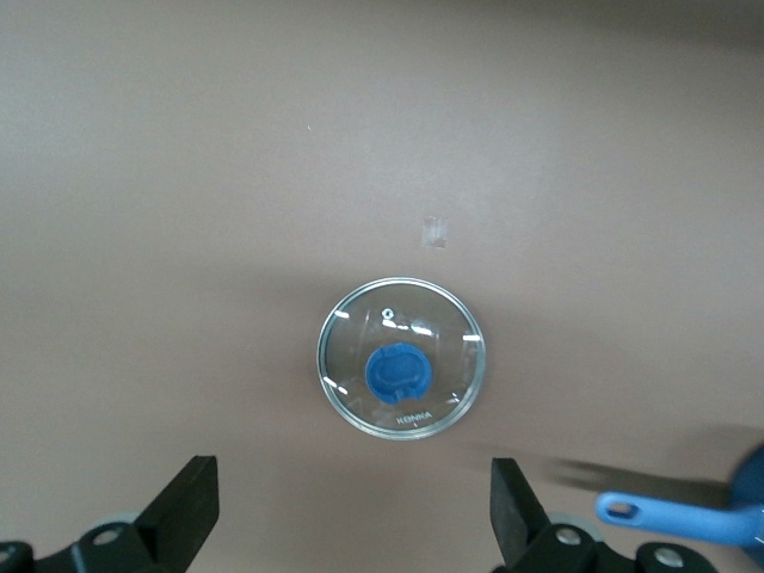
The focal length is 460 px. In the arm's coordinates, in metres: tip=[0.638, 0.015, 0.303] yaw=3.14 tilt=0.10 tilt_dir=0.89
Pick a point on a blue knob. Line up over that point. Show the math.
Blue knob: at (399, 370)
Where the gripper would land: (394, 302)
Offset right in the image ≈ 0.005 m
Offset up in the image ≈ -0.057 m
Image right, in the arm's axes = (cos(yaw), sin(yaw)) = (cos(3.14), sin(3.14)) = (-1.000, 0.002)
Image up, in the arm's axes = (-sin(yaw), cos(yaw)) = (-0.002, -1.000)
Move = offset right × image right + offset up × image up = 0.005 × (-1.000, 0.002) + (-0.057) × (-0.002, -1.000) = (-0.005, 0.057) m
Goal = tip + move = (0.638, 0.015) + (-0.005, 0.057) = (0.633, 0.072) m
Length of the move = √((-0.005)² + 0.057²) = 0.057 m
Lined up to begin with (within 0.02 m)? 0.057 ≥ 0.02, so no
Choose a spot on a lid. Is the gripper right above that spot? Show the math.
Lid: at (401, 346)
Where the gripper would land: (394, 302)
Offset right in the image ≈ 0.007 m
Offset up in the image ≈ -0.033 m
Image right, in the arm's axes = (cos(yaw), sin(yaw)) = (cos(3.14), sin(3.14)) = (-1.000, 0.002)
Image up, in the arm's axes = (-sin(yaw), cos(yaw)) = (-0.002, -1.000)
Move = offset right × image right + offset up × image up = 0.007 × (-1.000, 0.002) + (-0.033) × (-0.002, -1.000) = (-0.007, 0.033) m
Goal = tip + move = (0.638, 0.015) + (-0.007, 0.033) = (0.631, 0.048) m
Length of the move = √((-0.007)² + 0.033²) = 0.034 m
Lined up (within 0.02 m)? 0.034 ≥ 0.02, so no
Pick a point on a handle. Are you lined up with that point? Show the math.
Handle: at (735, 525)
Where the gripper would land: (394, 302)
Offset right in the image ≈ 0.294 m
Offset up in the image ≈ -0.183 m
Image right, in the arm's axes = (cos(yaw), sin(yaw)) = (cos(3.14), sin(3.14)) = (-1.000, 0.002)
Image up, in the arm's axes = (-sin(yaw), cos(yaw)) = (-0.002, -1.000)
Move = offset right × image right + offset up × image up = 0.294 × (-1.000, 0.002) + (-0.183) × (-0.002, -1.000) = (-0.294, 0.184) m
Goal = tip + move = (0.638, 0.015) + (-0.294, 0.184) = (0.344, 0.199) m
Length of the move = √((-0.294)² + 0.184²) = 0.347 m
Lined up (within 0.02 m)? 0.347 ≥ 0.02, so no
